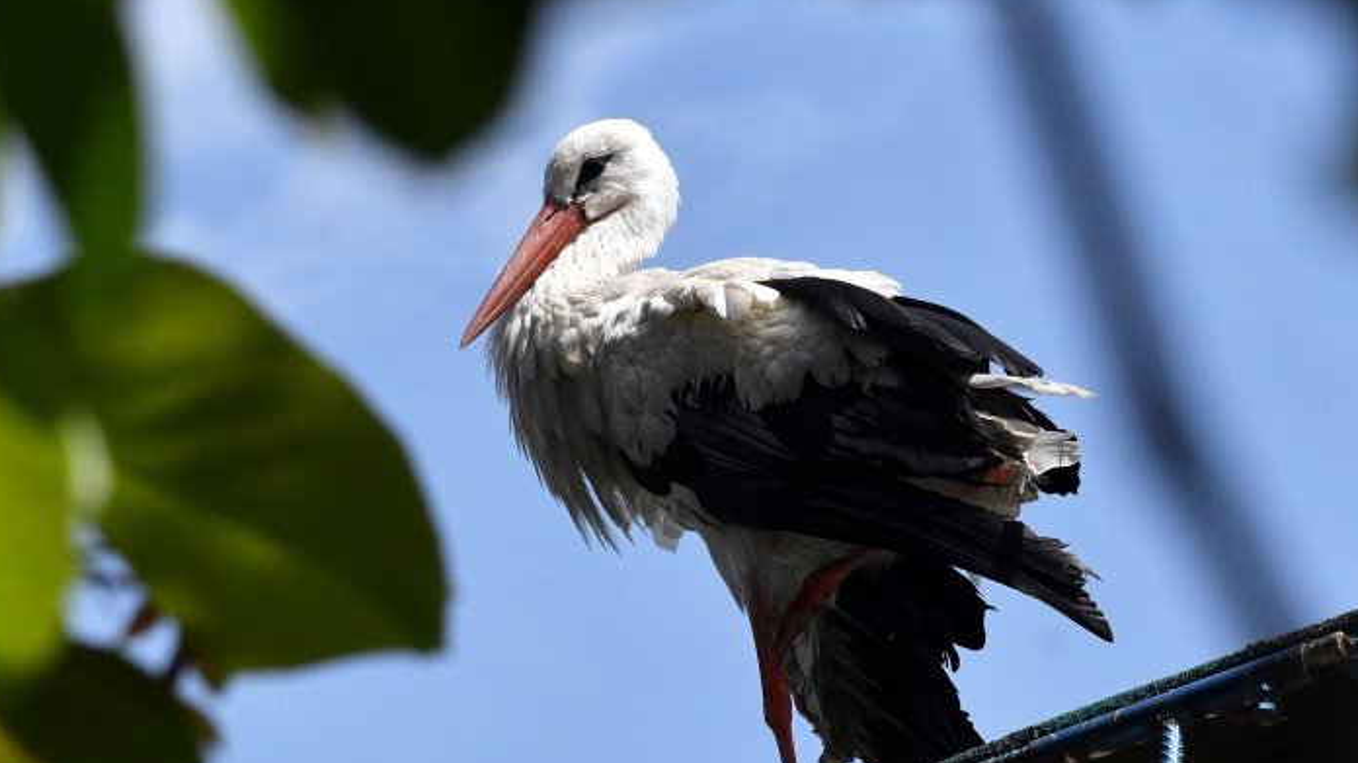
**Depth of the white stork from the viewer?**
approximately 359 cm

